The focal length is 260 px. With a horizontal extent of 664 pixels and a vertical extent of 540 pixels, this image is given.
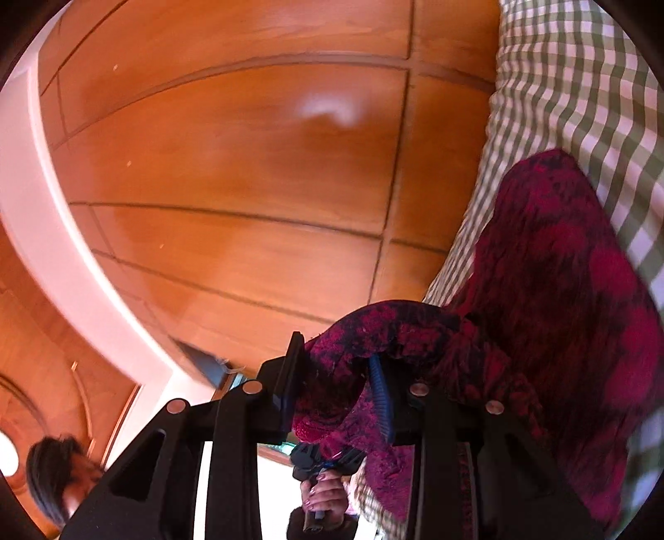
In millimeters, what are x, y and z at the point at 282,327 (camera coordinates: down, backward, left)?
(167, -925, 167)

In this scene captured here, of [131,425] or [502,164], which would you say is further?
[131,425]

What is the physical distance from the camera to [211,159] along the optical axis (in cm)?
50.5

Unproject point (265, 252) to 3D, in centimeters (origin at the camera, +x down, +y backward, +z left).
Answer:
(-7.7, -68.0, 16.9)

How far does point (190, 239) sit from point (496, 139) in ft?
2.615

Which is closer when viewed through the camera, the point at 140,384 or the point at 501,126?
the point at 501,126

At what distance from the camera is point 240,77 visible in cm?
35.5

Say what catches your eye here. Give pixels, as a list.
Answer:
- checked cloth [581,83]

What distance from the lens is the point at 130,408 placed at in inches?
62.05

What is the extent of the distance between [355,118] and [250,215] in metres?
0.344

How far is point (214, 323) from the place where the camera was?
3.441 ft

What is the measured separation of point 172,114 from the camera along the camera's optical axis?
424 millimetres

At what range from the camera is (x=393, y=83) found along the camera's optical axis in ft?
1.060

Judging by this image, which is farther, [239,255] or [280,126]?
[239,255]

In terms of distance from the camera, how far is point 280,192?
53.8 cm

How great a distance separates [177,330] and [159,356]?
875 millimetres

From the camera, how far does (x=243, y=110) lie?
409mm

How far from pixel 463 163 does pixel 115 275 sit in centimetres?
155.9
